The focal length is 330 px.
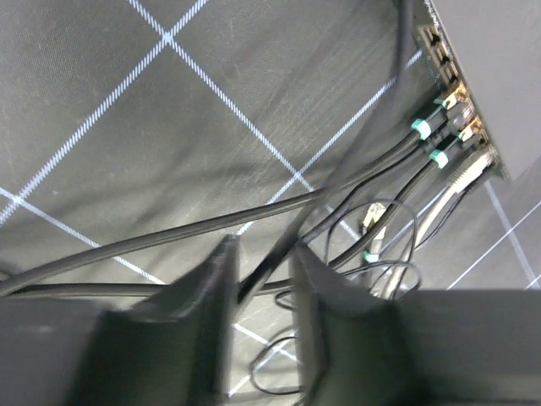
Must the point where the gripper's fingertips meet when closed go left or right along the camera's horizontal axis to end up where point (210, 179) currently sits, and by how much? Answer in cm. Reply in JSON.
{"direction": "left", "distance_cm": 3.2}

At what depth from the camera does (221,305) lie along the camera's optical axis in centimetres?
9.0

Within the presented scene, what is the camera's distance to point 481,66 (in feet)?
0.62

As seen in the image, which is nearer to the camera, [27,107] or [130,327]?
[130,327]

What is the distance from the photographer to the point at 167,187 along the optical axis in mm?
184

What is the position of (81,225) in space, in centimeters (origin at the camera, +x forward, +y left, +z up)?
(17.7, 10.2, -1.1)

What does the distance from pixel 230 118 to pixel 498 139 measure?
0.583ft

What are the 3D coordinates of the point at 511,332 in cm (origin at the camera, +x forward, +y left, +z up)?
(3.2, -2.4, -1.3)

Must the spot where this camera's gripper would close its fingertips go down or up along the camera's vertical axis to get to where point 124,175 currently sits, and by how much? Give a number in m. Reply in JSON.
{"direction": "up", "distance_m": 0.034}

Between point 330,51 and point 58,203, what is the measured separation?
166 mm

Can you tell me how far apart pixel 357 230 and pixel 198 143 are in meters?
0.13

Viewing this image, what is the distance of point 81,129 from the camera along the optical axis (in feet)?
0.52

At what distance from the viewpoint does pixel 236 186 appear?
0.648 feet

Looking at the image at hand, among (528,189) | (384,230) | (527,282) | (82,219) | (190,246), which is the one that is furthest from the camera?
(527,282)

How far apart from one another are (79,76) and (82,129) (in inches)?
0.96

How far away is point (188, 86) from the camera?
167mm

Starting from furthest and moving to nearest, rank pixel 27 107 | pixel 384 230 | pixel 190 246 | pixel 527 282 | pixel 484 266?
pixel 527 282 → pixel 484 266 → pixel 384 230 → pixel 190 246 → pixel 27 107

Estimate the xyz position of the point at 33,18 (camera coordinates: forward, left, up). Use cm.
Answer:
(13.7, 9.9, 7.7)

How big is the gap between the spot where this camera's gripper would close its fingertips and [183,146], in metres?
0.07

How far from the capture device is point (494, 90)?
200 millimetres

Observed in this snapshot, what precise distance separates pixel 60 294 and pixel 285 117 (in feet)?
0.53

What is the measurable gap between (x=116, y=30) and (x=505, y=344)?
0.17 meters

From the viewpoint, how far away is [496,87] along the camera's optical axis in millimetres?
200

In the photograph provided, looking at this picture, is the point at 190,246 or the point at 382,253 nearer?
the point at 190,246

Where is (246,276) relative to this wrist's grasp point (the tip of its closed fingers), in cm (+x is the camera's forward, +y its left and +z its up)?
(7.8, 1.4, -3.1)

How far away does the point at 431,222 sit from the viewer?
0.878 ft

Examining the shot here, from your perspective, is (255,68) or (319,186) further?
(319,186)
